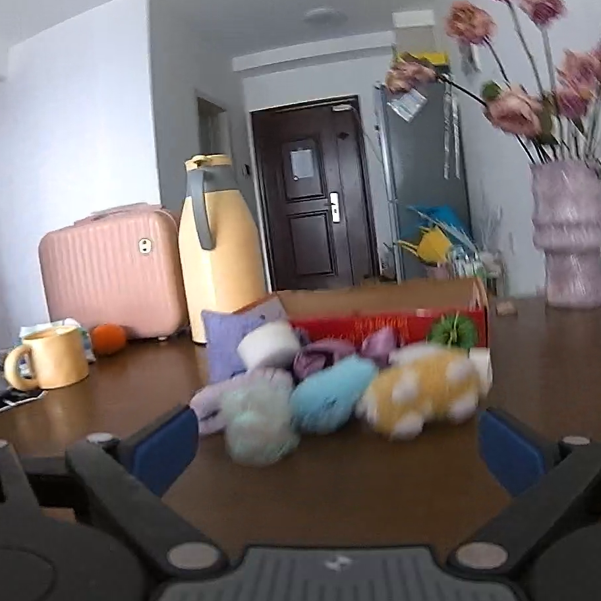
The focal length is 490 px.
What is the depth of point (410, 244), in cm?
315.9
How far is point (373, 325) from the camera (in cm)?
54.6
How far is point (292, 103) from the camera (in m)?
4.929
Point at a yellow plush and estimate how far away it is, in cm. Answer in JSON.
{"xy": [443, 384], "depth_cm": 39.0}
